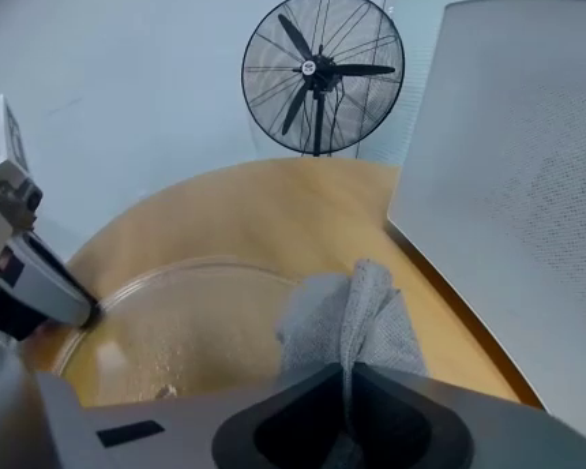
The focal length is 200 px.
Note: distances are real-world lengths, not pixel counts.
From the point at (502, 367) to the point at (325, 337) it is 15 cm.
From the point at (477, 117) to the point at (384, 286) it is 14 cm.
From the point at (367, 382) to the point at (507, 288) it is 12 cm.
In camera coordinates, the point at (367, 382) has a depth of 7 cm.
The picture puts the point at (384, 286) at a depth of 11 cm.
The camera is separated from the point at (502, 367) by 9 cm.
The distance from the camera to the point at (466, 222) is 12 cm.
